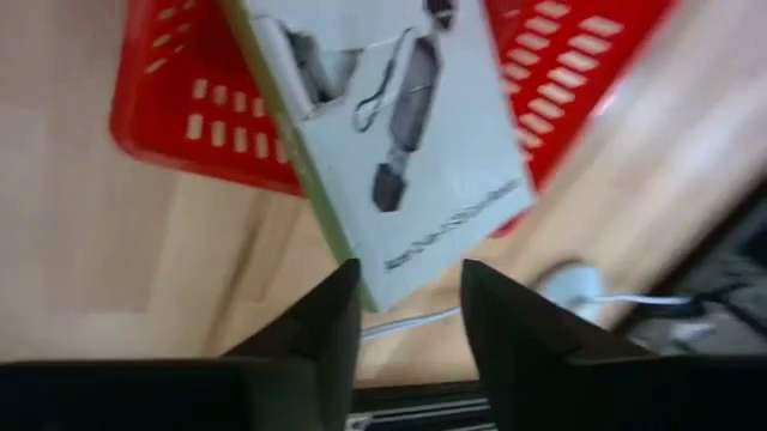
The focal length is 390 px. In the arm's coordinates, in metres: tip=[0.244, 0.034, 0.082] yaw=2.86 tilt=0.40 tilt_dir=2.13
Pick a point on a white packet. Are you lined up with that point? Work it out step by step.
White packet: pixel (384, 132)
Going straight down, the gripper lands at: (392, 230)
Gap right in the image: about 0.001 m
Gap up in the image: about 0.027 m
Image right, in the arm's axes = (cos(yaw), sin(yaw)) = (cos(2.86), sin(2.86)) = (-0.961, 0.278)
Image up, in the arm's axes = (-sin(yaw), cos(yaw)) = (-0.278, -0.961)
Move = gap right * image right + gap up * image up = 0.001 * (-0.961, 0.278) + 0.027 * (-0.278, -0.961) = (-0.008, -0.026) m
Target = tip + move = (0.244, 0.034) + (-0.008, -0.026) = (0.236, 0.008) m
Length of the move = sqrt((-0.008)^2 + (-0.026)^2) = 0.027 m
Lined up (within 0.02 m)? 0.027 >= 0.02, so no
